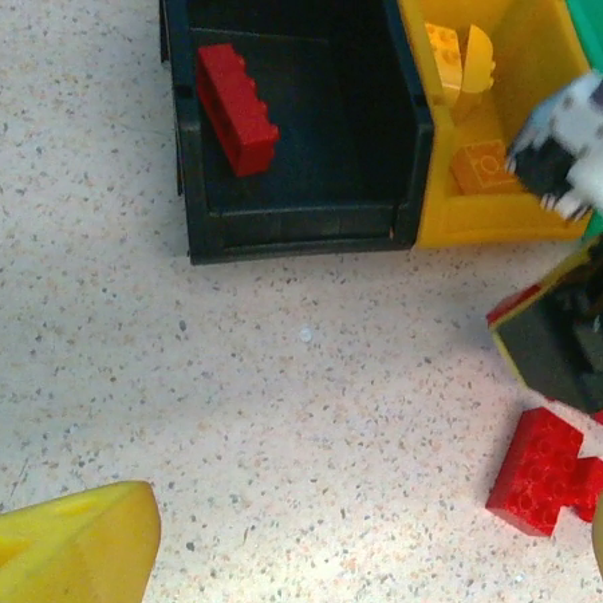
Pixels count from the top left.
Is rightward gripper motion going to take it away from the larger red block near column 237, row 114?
Yes.
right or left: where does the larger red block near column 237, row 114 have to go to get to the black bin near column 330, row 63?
right
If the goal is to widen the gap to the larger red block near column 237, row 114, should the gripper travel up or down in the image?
down
